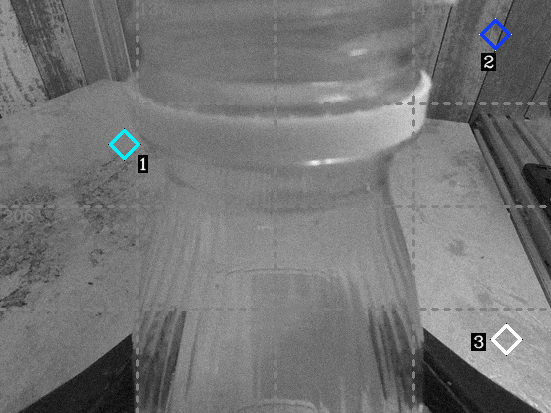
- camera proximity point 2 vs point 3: Point 3
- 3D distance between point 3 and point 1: 462 mm
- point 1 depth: 454 mm
